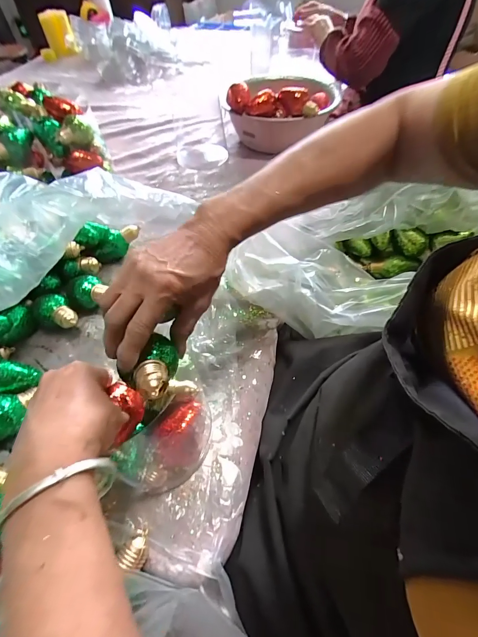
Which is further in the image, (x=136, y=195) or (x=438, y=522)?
(x=136, y=195)

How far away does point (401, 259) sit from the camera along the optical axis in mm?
640

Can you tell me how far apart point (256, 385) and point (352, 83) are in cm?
90.2

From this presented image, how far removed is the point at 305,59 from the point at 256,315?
1309mm

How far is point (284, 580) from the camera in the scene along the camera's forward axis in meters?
0.261

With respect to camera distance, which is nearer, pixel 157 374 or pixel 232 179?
pixel 157 374

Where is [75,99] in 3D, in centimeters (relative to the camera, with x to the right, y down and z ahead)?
(-54.0, -72.1, 105.5)

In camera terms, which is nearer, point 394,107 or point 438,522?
point 438,522

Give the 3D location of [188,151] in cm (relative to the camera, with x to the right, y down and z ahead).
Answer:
(-12.8, -42.3, 81.1)

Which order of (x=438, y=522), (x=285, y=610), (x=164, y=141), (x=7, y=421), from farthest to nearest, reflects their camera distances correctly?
(x=164, y=141) → (x=7, y=421) → (x=285, y=610) → (x=438, y=522)

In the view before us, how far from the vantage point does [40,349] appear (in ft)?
1.528

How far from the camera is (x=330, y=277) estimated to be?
1.680ft

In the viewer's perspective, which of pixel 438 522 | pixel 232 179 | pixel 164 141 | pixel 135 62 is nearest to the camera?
pixel 438 522

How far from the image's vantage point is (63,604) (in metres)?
0.140

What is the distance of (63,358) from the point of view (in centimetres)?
45.8

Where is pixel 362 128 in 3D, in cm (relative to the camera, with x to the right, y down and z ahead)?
(11.2, -17.3, 29.2)

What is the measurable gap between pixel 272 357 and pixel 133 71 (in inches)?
49.68

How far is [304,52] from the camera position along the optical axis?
1269 mm

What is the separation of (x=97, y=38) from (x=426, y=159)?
5.055 ft

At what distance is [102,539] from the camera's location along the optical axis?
166mm

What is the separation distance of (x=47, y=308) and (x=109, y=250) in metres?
0.148

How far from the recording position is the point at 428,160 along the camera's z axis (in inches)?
10.20

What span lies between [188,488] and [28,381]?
24.9 centimetres
